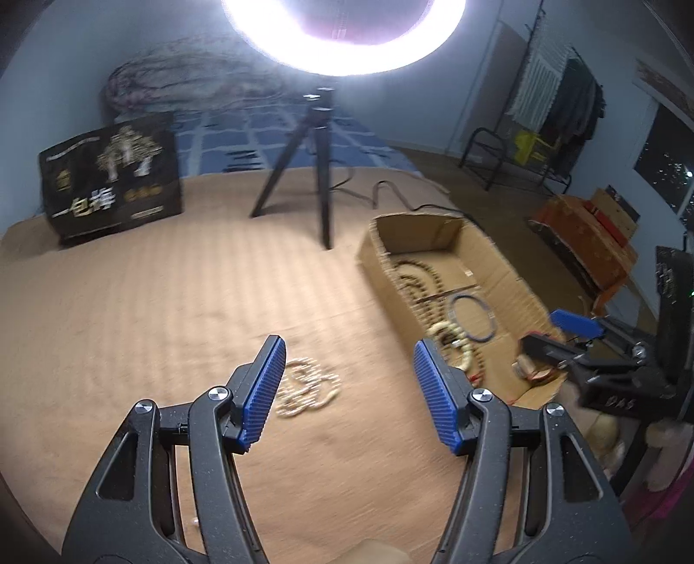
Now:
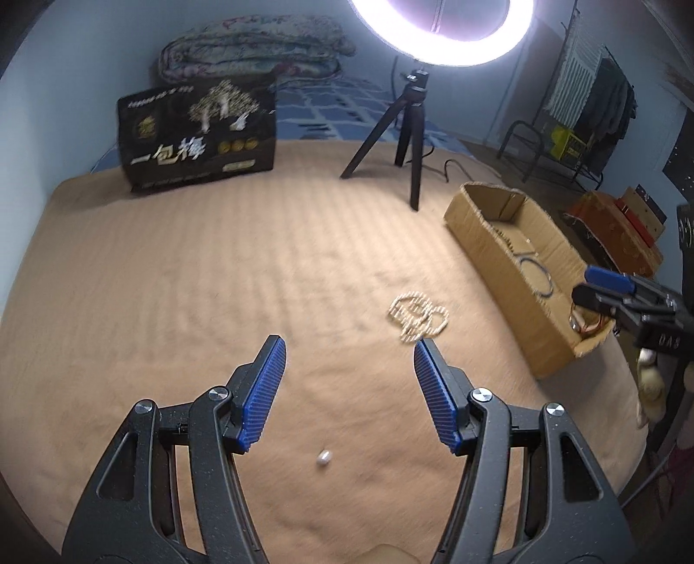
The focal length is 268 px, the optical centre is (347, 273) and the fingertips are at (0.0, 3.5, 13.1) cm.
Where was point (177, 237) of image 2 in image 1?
[88, 294]
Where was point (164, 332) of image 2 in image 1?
[76, 391]
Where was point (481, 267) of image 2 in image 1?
[394, 317]
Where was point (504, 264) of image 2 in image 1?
[410, 321]
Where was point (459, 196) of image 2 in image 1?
[368, 234]
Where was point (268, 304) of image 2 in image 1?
[153, 370]
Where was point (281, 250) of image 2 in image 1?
[171, 309]
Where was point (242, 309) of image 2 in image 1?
[133, 374]
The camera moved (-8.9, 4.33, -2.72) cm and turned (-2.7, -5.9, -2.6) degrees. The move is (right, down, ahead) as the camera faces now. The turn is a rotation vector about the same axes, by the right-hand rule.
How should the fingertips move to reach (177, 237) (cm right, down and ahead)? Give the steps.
Same point in image 1: (88, 294)
Lens distortion: too large to triangulate
Estimated depth ≈ 26.2 cm
Right of the camera ≈ -19.7 cm
Down from the camera ≈ -4.3 cm
From the fingertips = (right, down, depth) − fingertips = (-19.7, -4.3, 26.2) − (0.0, 3.5, 13.1) = (-19.7, -7.8, 13.1) cm
Between the fingers? no
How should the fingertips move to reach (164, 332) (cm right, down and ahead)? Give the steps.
Same point in image 1: (76, 391)
Lens distortion: too large to triangulate
Estimated depth ≈ 19.0 cm
Right of the camera ≈ -16.1 cm
Down from the camera ≈ 5.2 cm
From the fingertips = (right, down, depth) − fingertips = (-16.1, 5.2, 19.0) − (0.0, 3.5, 13.1) = (-16.1, 1.7, 5.9) cm
Between the fingers? no
